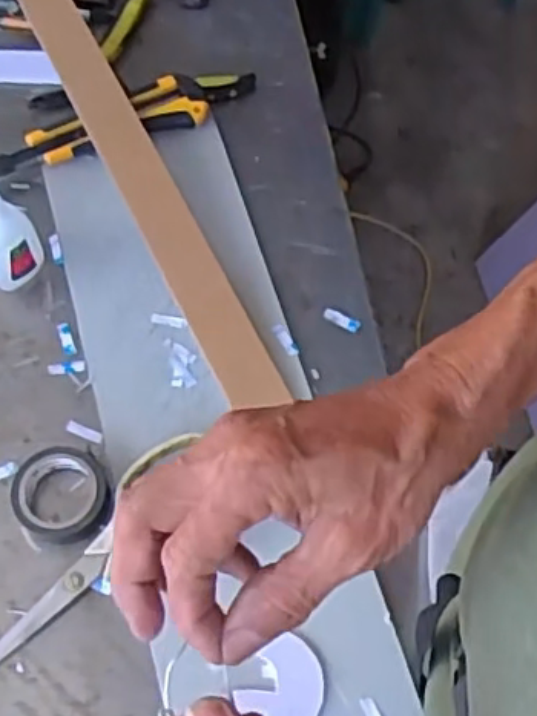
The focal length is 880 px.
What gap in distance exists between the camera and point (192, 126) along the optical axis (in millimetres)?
682

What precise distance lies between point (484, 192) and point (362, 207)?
0.228 m

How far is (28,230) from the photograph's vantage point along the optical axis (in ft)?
1.984

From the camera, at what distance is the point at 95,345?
600 mm

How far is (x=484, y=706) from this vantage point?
1.072ft

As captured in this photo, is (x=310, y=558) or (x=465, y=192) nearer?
(x=310, y=558)

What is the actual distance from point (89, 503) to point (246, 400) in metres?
0.122

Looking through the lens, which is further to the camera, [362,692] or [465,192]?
[465,192]

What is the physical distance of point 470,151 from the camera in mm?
1690

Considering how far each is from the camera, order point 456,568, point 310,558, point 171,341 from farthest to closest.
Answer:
point 171,341
point 456,568
point 310,558

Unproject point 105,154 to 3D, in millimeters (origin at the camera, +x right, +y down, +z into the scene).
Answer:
(-122, -151, 660)

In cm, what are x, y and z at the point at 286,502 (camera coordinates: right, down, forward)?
(0.6, 5.1, 30.8)

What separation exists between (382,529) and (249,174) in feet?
1.388

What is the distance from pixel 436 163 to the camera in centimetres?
166.3

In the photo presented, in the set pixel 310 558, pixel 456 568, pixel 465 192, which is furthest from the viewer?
pixel 465 192

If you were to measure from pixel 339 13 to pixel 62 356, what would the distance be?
1402 mm

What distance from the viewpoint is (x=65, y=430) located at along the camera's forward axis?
569 mm

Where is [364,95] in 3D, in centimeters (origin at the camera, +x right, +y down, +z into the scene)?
(18.0, -49.7, 172.6)

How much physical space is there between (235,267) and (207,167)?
92mm

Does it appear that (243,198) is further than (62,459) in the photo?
Yes

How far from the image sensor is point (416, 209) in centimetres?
159.1

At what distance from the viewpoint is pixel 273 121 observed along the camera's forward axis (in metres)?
0.712

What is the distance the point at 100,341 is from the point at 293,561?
320 millimetres
